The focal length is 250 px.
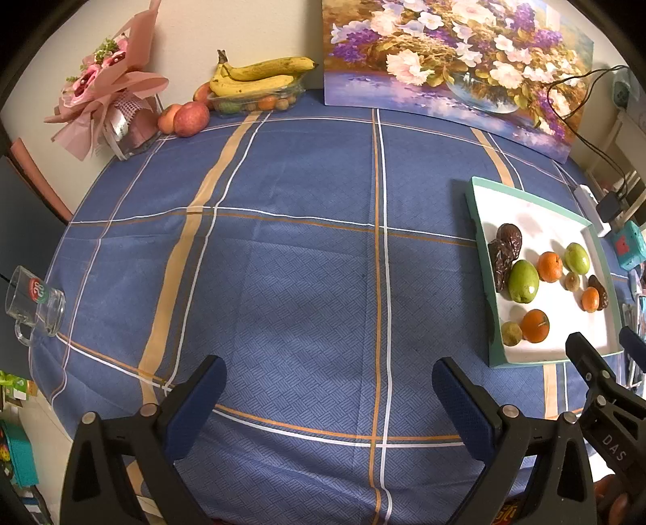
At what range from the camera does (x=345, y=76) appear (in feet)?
1.074

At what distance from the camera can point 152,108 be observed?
32.9 cm

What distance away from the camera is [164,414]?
0.059m

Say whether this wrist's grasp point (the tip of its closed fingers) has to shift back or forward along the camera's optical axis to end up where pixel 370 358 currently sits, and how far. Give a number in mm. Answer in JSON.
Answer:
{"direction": "forward", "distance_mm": 72}

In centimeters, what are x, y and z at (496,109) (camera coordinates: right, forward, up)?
(33.3, 30.8, 34.3)

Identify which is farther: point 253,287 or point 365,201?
point 365,201

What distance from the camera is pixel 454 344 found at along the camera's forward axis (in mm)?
203

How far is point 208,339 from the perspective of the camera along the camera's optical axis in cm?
21.3

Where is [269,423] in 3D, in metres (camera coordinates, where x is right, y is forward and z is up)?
(-0.047, 0.180, -0.117)

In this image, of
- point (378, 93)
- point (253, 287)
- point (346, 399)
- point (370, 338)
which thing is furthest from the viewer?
point (378, 93)

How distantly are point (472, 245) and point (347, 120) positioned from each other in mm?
283

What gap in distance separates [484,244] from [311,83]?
0.482 metres

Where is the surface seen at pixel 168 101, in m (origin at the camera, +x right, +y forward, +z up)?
(-0.376, 0.379, 0.434)

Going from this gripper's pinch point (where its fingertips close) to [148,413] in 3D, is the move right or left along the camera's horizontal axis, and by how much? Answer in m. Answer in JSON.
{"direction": "left", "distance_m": 0.058}

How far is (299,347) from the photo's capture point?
0.208m

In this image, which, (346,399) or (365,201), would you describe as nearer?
(346,399)

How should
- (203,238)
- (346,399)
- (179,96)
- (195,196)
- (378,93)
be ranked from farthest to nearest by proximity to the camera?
(179,96) → (378,93) → (195,196) → (203,238) → (346,399)

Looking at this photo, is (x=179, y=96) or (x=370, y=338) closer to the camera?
(x=370, y=338)

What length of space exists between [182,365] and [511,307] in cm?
34.3

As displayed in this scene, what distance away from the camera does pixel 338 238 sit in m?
0.253

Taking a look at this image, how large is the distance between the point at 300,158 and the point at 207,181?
13.4 centimetres

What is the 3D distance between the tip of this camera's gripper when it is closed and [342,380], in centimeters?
8.0

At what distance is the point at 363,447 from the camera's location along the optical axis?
0.170m

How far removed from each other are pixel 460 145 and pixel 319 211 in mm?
279

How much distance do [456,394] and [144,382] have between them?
270 millimetres

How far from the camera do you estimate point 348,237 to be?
252mm

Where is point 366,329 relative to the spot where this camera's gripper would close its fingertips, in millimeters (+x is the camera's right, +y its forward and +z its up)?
(35, 83, -5)
